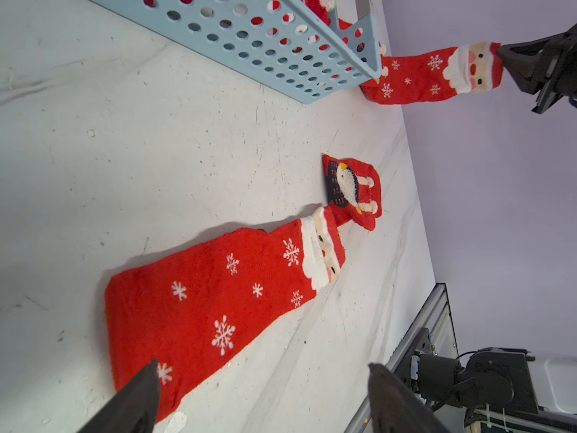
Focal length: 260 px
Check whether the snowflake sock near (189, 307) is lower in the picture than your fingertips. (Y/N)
N
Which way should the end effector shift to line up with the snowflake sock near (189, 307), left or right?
left
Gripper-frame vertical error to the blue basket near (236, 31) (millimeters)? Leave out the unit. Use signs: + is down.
-122
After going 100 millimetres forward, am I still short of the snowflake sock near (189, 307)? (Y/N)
N
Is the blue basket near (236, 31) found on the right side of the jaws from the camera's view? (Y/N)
N
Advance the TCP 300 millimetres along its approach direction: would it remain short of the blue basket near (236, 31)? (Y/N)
N
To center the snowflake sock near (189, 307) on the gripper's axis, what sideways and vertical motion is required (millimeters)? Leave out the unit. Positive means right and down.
(-51, 31)
